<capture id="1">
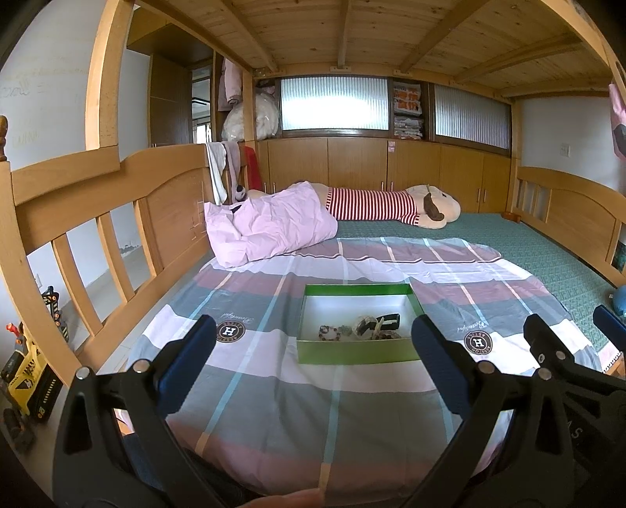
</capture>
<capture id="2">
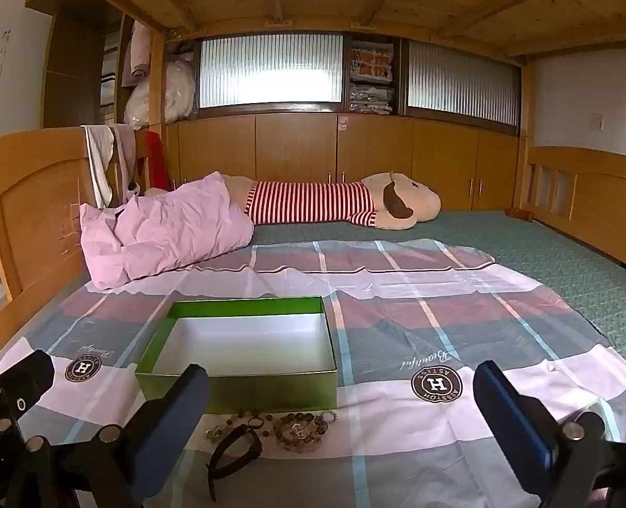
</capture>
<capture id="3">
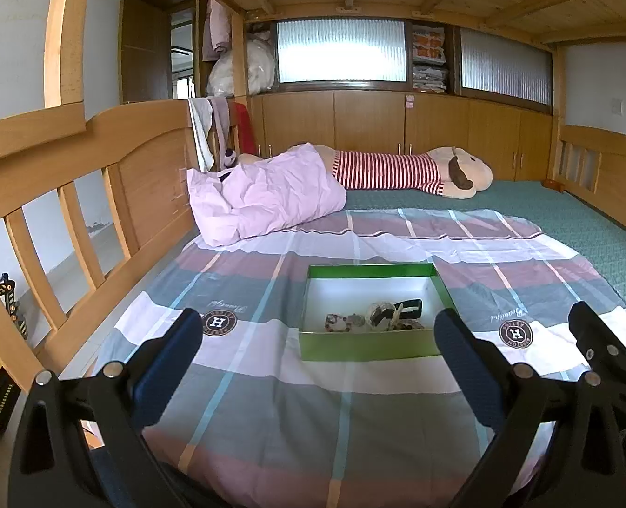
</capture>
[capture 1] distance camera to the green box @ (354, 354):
16.9 inches.
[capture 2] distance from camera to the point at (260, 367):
18.8 inches.
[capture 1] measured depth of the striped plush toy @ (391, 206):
50.2 inches.
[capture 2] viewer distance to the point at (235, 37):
50.1 inches.
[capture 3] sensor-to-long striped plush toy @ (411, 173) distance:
48.4 inches.
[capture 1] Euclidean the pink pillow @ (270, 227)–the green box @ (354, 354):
24.0 inches.
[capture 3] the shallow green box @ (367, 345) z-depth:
17.3 inches.
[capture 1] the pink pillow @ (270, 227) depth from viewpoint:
35.8 inches.
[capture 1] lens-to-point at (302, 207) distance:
39.9 inches.
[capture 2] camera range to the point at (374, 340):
21.1 inches.
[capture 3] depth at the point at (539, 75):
43.0 inches.
